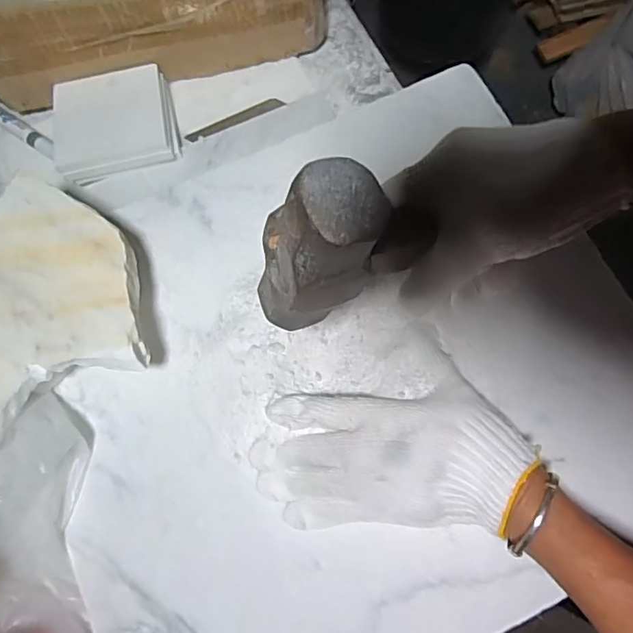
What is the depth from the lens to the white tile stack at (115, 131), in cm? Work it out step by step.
Opposite edges: (51, 138), (174, 110)
True size parallel to the image plane ≈ 11.9 cm
Size in pixels = √((174 - 51)² + (138 - 110)²) = 126 px
Focal length ≈ 530 px
Depth = focal length · true size / size in pixels = 530 · 11.9 / 126 = 50.1 cm
